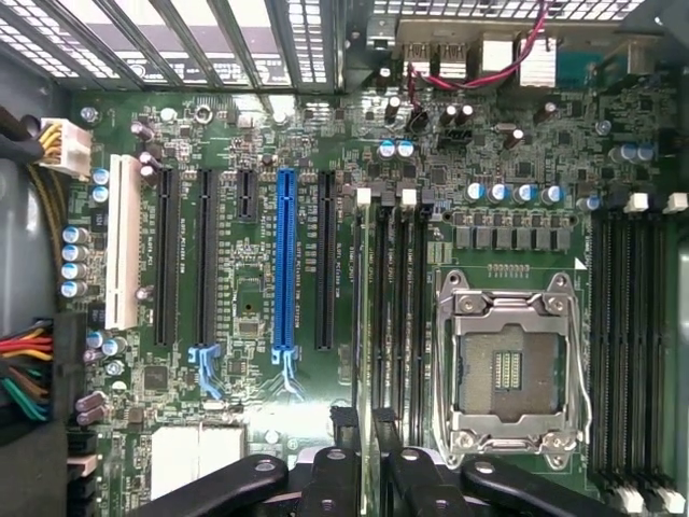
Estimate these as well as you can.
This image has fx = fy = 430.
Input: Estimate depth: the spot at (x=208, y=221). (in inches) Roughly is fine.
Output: I'd estimate 9in.
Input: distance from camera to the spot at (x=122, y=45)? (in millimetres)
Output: It's roughly 180mm from the lens.
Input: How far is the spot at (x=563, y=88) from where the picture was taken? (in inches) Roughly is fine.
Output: It's 9in away.
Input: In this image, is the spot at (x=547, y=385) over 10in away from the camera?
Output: no
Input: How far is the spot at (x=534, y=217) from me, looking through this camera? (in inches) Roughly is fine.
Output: 9in, roughly.
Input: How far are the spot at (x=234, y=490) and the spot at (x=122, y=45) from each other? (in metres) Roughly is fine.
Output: Estimated: 0.18m.
